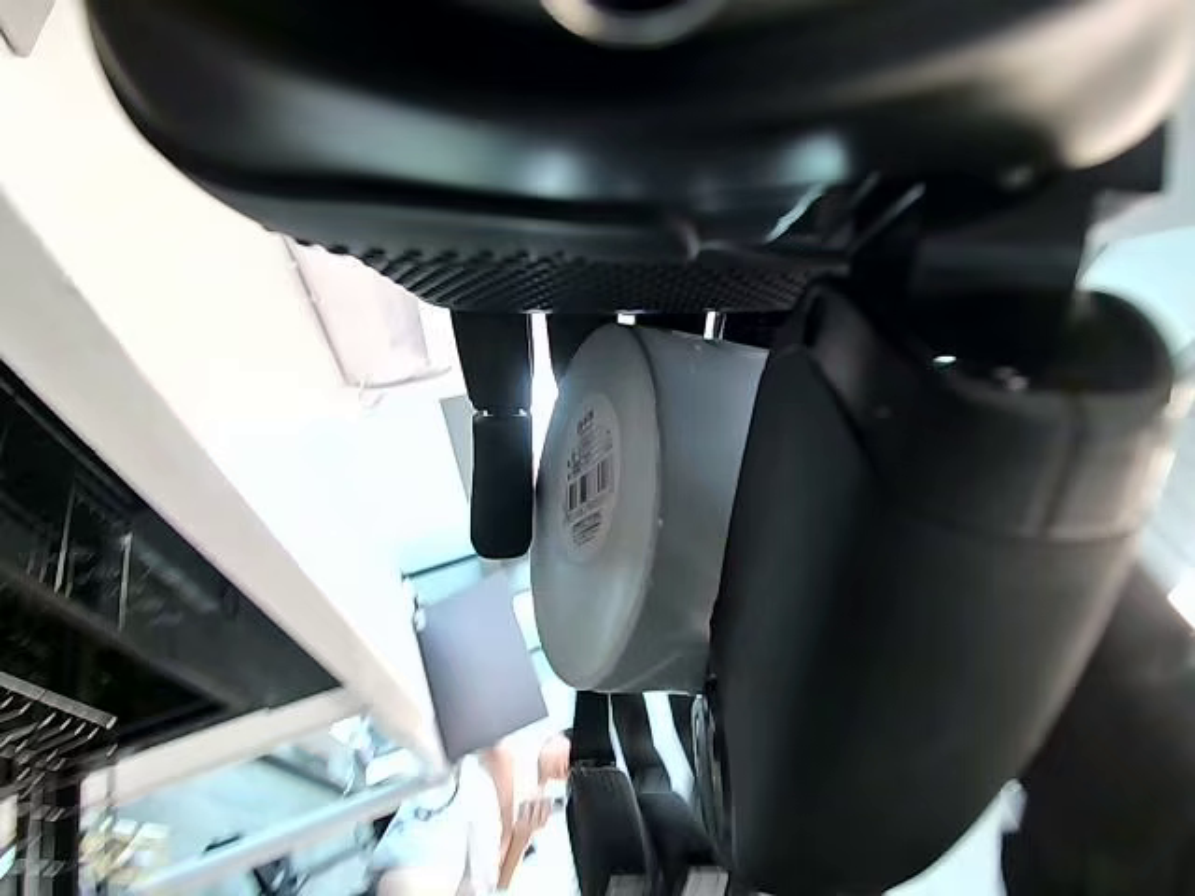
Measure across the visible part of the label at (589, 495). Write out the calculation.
True size ≈ 2.9 cm
Opposite edges: (585, 559), (598, 393)
Size in the image = sqrt((598 - 585)^2 + (559 - 393)^2) = 167 px
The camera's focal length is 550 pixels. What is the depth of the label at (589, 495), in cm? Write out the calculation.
Depth = focal length * true size / size in the image = 550 * 2.9 / 167 = 9.6 cm
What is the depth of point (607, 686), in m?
0.090
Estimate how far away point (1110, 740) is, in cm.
6.2
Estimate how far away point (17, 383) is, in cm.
23.0
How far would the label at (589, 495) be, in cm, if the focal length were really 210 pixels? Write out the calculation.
Depth = focal length * true size / size in the image = 210 * 2.9 / 167 = 3.6 cm
